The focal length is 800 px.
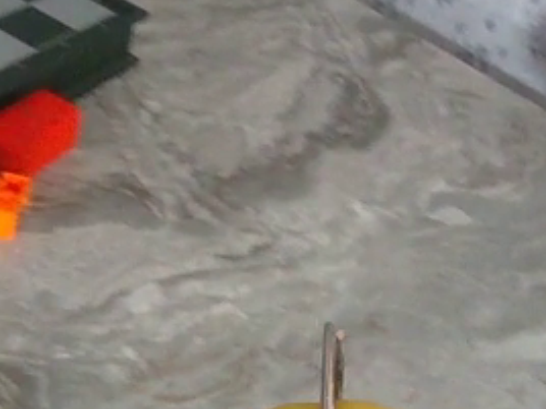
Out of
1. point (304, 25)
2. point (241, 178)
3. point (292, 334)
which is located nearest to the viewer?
point (292, 334)

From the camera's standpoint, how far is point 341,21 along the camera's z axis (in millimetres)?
743

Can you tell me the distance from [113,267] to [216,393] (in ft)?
0.305

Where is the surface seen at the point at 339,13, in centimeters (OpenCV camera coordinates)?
(6.4, -18.3, 75.3)

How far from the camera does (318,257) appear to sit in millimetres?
488

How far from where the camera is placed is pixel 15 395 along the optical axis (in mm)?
366

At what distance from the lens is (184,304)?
0.432 metres

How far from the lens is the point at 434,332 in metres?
0.467

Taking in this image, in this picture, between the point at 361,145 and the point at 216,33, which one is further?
the point at 216,33

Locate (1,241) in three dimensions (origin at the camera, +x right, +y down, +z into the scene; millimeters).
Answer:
(-143, 19, 430)

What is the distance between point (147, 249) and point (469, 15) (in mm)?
505

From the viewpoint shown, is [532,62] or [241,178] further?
[532,62]

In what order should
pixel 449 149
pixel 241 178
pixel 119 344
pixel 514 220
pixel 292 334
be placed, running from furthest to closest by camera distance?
pixel 449 149 > pixel 514 220 > pixel 241 178 > pixel 292 334 > pixel 119 344

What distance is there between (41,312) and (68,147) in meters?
0.129

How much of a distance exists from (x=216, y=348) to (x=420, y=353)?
4.62 inches

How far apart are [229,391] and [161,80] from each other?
267 mm

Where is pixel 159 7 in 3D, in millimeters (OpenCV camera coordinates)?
(-94, -166, 666)

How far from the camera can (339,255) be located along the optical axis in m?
0.494

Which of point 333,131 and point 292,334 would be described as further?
point 333,131

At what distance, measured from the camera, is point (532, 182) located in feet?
2.040

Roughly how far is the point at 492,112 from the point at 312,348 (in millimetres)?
346

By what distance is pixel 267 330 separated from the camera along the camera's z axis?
43.5cm

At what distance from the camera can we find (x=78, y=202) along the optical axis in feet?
1.533
